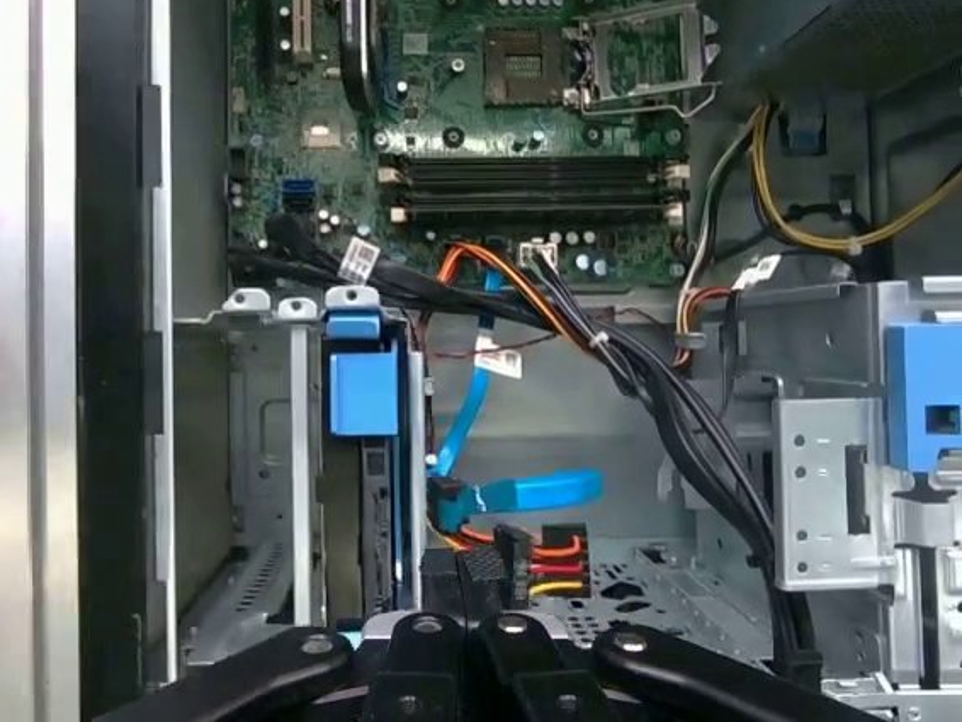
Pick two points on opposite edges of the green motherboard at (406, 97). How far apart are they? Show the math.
Real size ≈ 23.5 cm
Opposite edges: (230, 97), (679, 97)
Size in the image = 679 − 230 = 449 px
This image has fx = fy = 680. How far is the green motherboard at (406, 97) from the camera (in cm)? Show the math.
Depth = focal length × real size / size in the image = 680 × 23.5 / 449 = 35.6 cm
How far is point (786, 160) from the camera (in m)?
0.372
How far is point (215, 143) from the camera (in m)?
0.335
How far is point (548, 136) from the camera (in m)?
0.362
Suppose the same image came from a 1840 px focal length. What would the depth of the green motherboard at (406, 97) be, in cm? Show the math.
Depth = focal length × real size / size in the image = 1840 × 23.5 / 449 = 96.3 cm
